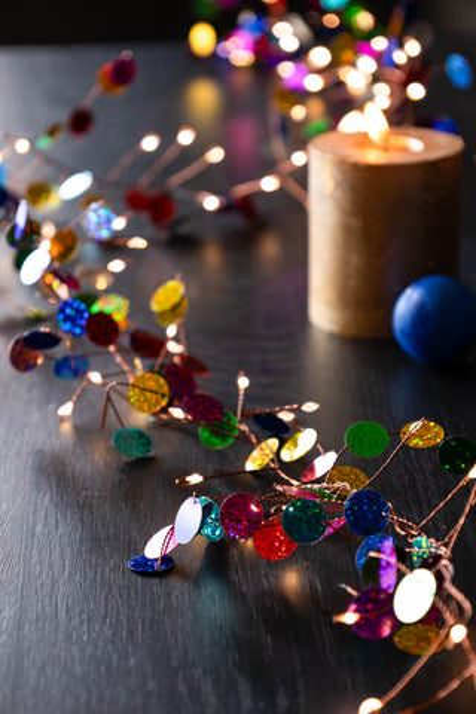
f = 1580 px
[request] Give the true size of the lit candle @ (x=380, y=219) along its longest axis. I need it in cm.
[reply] 9.2
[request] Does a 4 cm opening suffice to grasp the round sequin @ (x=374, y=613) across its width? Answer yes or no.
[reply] Yes
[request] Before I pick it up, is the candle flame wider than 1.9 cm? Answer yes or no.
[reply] No
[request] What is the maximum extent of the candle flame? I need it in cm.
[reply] 2.0
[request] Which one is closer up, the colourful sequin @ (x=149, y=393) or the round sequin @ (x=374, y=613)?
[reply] round sequin
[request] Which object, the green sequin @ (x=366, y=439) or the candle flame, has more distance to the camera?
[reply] candle flame
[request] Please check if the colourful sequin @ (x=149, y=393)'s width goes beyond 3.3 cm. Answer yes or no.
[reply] No
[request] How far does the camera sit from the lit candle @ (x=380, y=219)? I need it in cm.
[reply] 66.2
